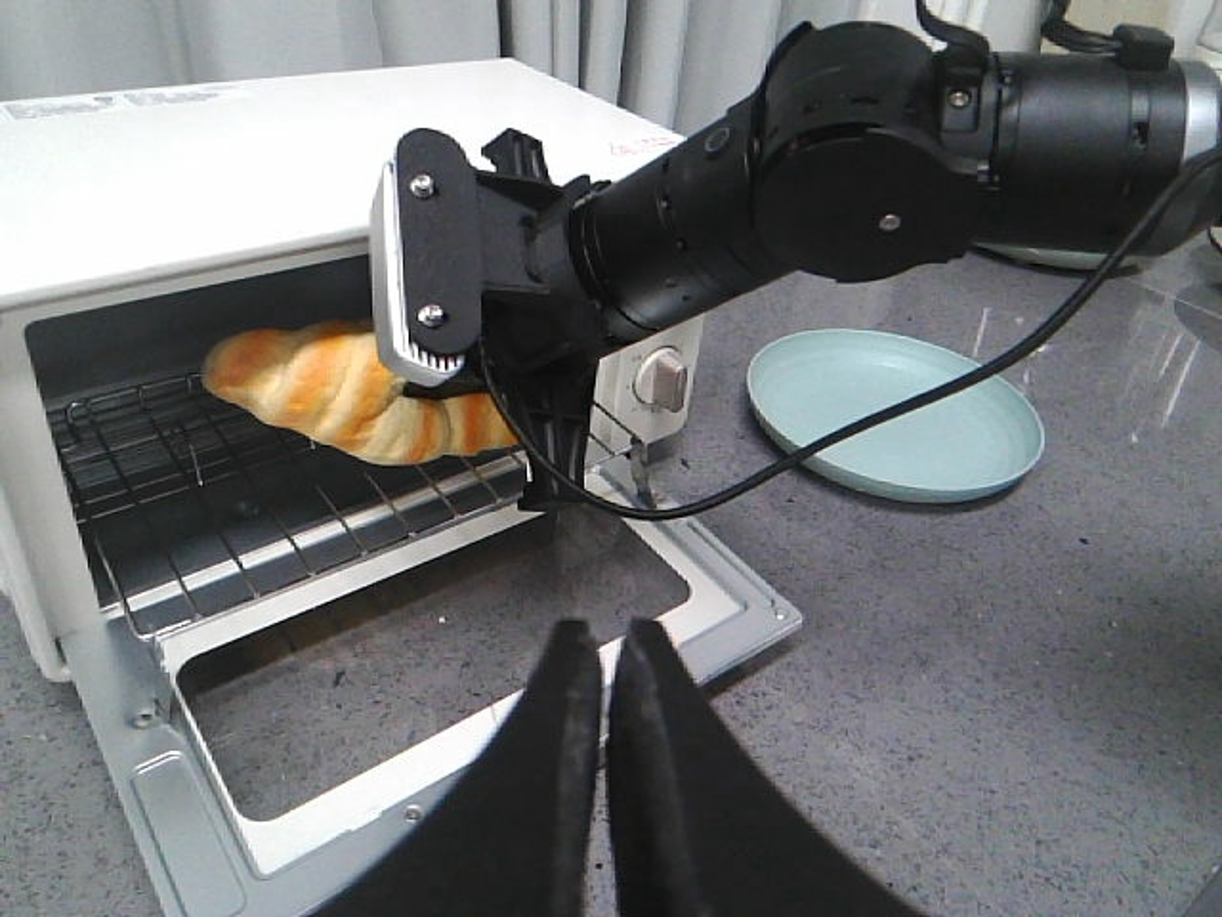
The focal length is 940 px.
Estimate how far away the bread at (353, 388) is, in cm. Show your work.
Physical size ≈ 13.2 cm
Edge pixels: (226, 340), (505, 445)
Apparent size = √((505 − 226)² + (445 − 340)²) = 298 px
Depth = focal length × physical size ÷ apparent size = 940 × 13.2 ÷ 298 = 41.6 cm
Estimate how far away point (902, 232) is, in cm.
25.9
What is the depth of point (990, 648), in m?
0.49
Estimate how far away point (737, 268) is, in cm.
29.5
